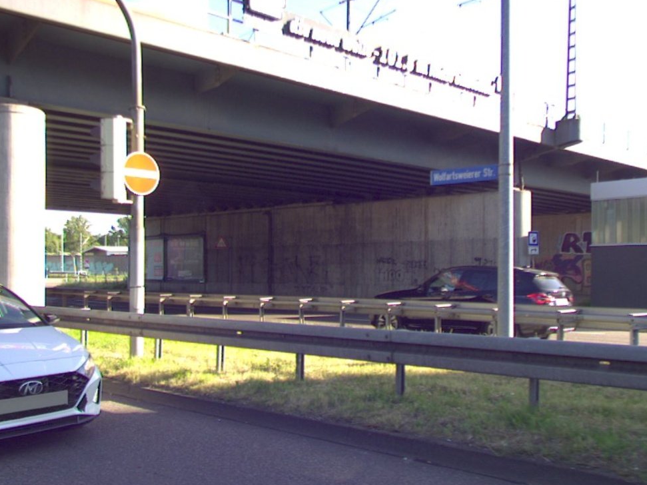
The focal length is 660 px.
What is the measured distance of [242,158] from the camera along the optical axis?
22565 millimetres

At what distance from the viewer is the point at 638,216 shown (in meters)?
24.9

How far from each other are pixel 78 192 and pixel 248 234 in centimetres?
953

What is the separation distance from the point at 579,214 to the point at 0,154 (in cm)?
3362

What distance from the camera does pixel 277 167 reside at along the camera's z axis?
81.9ft

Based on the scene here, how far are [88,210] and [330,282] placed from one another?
16200mm

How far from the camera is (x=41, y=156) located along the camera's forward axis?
576 inches

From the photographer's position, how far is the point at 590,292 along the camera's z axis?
12543mm

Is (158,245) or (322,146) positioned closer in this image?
(322,146)

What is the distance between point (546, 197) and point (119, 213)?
25.3m

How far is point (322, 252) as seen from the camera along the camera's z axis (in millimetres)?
33559

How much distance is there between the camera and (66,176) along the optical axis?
85.2 ft

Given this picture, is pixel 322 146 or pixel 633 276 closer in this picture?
pixel 322 146

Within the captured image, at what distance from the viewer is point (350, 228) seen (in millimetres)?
32578

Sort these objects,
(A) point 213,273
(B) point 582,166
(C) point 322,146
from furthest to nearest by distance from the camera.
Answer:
(A) point 213,273
(B) point 582,166
(C) point 322,146

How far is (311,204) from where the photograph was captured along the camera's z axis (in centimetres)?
3445

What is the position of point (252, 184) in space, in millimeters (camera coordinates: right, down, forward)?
(-3335, -2615, 30988)

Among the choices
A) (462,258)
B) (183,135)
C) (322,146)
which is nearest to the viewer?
(183,135)

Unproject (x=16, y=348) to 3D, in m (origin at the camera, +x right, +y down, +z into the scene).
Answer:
(-2.87, 0.96, 6.13)

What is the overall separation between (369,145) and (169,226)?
22.2 m

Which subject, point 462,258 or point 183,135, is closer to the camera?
point 183,135

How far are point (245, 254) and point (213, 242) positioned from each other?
282 cm

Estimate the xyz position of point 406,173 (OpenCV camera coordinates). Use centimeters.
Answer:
(316, -255, 2550)
